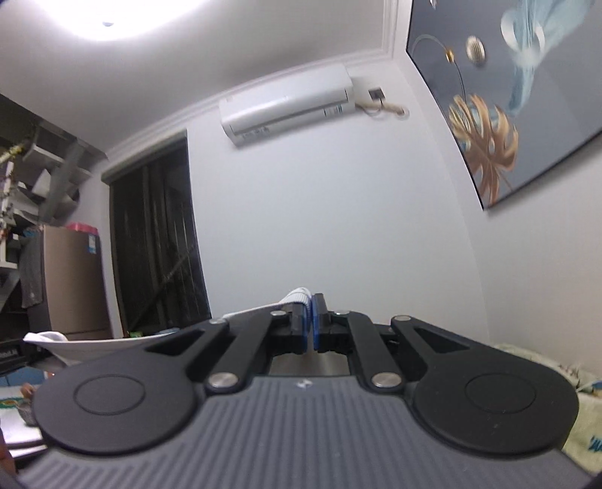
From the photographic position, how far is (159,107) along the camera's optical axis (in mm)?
1858

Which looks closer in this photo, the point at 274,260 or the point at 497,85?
the point at 497,85

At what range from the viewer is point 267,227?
5.427ft

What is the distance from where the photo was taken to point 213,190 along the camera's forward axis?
5.832 feet

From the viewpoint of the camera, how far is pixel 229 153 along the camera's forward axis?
71.37 inches

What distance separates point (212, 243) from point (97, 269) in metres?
1.14

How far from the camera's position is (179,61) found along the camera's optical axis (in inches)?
59.37

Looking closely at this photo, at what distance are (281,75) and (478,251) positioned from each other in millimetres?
1803

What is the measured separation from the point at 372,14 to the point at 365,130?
888 millimetres

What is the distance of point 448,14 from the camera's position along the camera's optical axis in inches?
30.69

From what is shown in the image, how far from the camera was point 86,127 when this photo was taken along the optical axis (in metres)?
1.70

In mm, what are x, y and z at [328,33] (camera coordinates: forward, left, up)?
(1586, -160, 1400)

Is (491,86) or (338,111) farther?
(338,111)

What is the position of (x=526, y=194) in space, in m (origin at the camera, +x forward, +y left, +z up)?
(0.796, -0.823, 0.145)

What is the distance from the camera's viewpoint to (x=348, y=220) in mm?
1569

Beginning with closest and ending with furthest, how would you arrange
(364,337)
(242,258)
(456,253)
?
(364,337) < (456,253) < (242,258)

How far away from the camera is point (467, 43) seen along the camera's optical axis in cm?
76.9

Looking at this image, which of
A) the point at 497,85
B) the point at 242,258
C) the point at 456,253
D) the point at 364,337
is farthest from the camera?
the point at 242,258

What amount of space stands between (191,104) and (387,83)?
1517 mm

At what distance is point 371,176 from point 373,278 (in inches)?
23.40

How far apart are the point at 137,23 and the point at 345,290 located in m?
2.02

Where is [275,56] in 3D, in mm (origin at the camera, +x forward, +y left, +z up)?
(1720, 215, 1276)

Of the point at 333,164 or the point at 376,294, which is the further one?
the point at 333,164
